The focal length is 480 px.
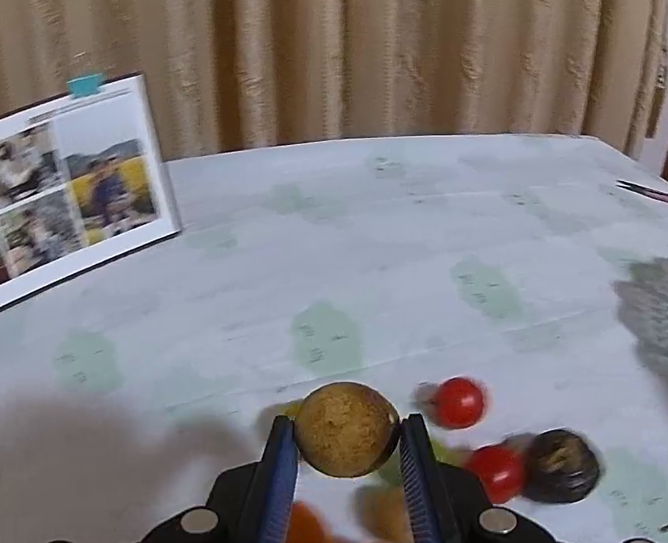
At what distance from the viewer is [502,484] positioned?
187mm

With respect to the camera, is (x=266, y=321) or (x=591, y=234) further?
(x=591, y=234)

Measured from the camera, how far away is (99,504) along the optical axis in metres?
0.194

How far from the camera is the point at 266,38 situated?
2.467ft

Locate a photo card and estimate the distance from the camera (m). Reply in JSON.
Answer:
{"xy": [1, 217], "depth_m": 0.307}

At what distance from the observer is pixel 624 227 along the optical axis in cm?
41.5

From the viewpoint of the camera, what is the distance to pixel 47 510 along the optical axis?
0.188 metres

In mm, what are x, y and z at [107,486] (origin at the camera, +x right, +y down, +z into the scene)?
(-113, 104, 203)

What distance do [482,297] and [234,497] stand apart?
272 millimetres

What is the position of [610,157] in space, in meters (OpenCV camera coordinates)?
(0.380, -0.164, 0.578)

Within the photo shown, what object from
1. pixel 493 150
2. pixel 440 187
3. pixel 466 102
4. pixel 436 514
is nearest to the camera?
pixel 436 514

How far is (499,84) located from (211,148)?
650 mm

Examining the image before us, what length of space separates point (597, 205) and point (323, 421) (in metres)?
0.451

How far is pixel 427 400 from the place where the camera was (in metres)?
0.251

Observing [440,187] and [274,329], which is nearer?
[274,329]

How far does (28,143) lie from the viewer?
0.309 meters

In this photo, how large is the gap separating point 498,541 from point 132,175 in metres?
0.376

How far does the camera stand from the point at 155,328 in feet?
0.986

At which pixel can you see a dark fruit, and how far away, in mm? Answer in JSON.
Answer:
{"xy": [563, 465], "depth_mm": 187}

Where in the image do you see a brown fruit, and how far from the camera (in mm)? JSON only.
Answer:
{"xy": [346, 430], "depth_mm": 110}
